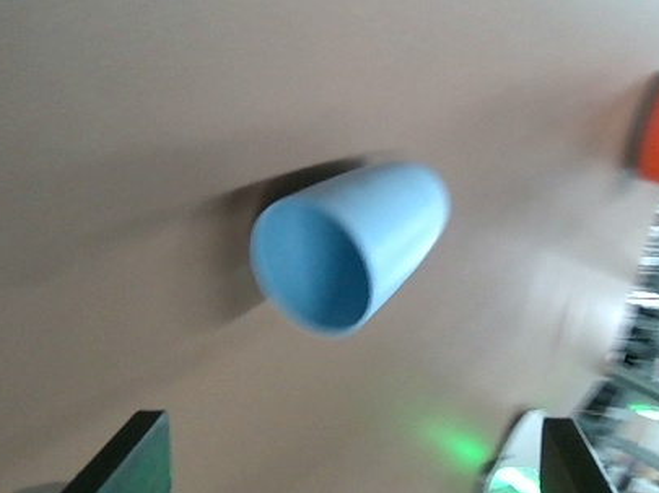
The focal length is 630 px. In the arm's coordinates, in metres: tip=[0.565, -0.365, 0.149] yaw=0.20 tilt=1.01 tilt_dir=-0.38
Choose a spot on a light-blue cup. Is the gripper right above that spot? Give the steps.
Light-blue cup: pixel (334, 246)
Where the gripper would land: (43, 246)
Gap right in the picture: about 0.138 m
Gap up in the picture: about -0.071 m
Picture right, in the arm's axes = (cos(yaw), sin(yaw)) = (cos(0.20), sin(0.20)) = (0.980, 0.199)
Picture up, in the arm's axes = (-sin(yaw), cos(yaw)) = (-0.199, 0.980)
Move = gap right * picture right + gap up * picture up = 0.138 * (0.980, 0.199) + (-0.071) * (-0.199, 0.980) = (0.149, -0.042) m
New position = tip + move = (0.565, -0.365) + (0.149, -0.042) = (0.714, -0.407) m
Length of the move = sqrt(0.149^2 + (-0.042)^2) = 0.155 m
Lined up (within 0.02 m)? 0.155 >= 0.02, so no
